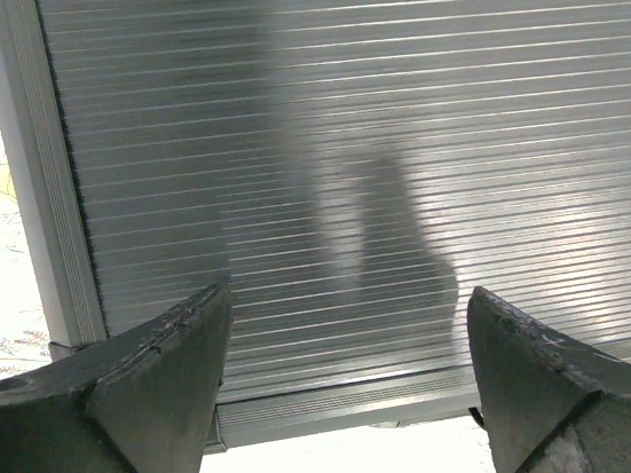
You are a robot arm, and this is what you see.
Looking at point (6, 262) and point (546, 291), the camera sits closer to point (546, 291).
Point (198, 308) is at a depth of 0.12 meters.
The range from the camera to point (277, 91) is 0.14 meters.
From the viewpoint of this photo, point (16, 348) is 0.25 meters away.
The vector from point (277, 91) to point (546, 291) has a length of 0.11 meters.
